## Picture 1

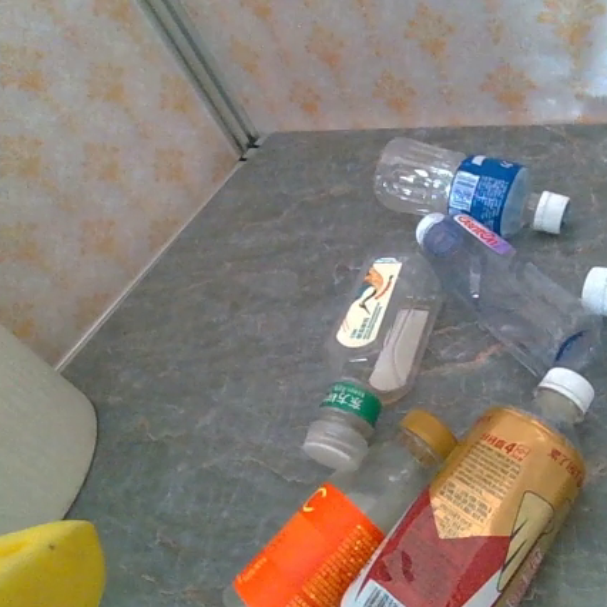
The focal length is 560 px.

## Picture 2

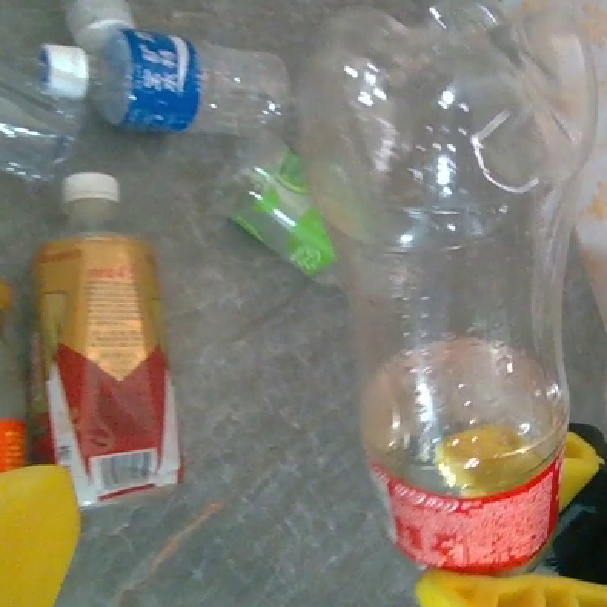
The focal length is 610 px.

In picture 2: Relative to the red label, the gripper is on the left.
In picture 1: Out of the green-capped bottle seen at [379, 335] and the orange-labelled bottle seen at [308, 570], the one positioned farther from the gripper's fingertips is the green-capped bottle.
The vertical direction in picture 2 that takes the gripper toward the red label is down.
